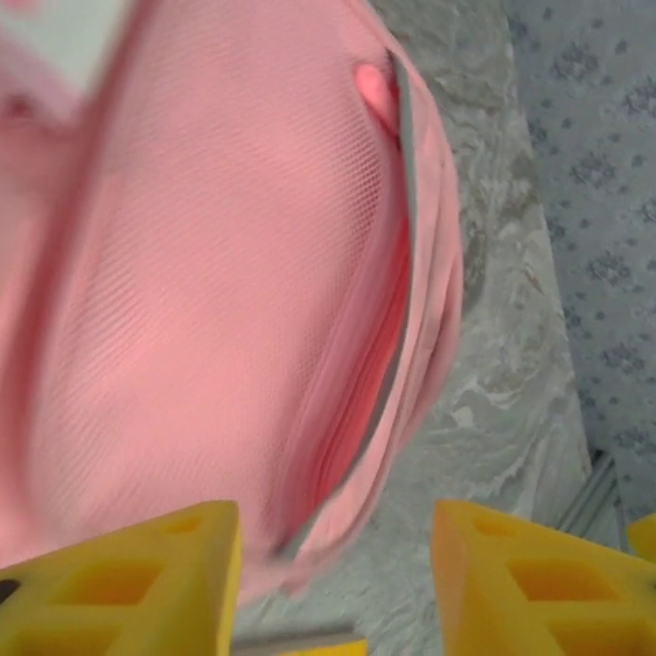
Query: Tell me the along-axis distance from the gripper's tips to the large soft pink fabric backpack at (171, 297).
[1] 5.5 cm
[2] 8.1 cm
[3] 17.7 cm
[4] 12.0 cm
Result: [2]
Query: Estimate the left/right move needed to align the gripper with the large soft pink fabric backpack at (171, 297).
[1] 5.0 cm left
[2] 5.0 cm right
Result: [1]
